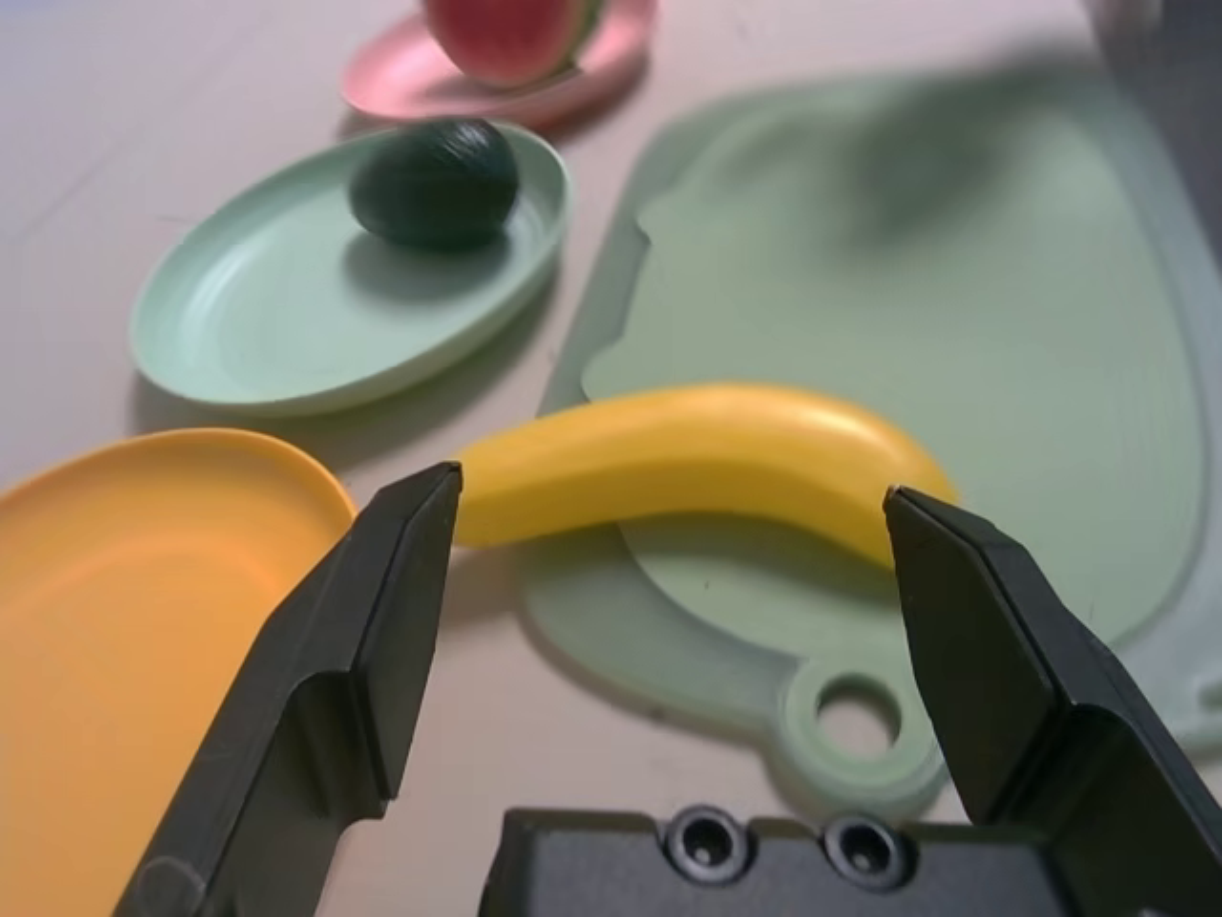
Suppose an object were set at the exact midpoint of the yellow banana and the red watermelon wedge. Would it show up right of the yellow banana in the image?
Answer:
no
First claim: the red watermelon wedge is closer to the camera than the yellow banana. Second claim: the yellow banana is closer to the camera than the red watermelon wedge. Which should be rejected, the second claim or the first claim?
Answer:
the first claim
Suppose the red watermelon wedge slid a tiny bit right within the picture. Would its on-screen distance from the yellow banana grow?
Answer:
no
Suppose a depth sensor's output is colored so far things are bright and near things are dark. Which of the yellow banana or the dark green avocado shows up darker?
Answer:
the yellow banana
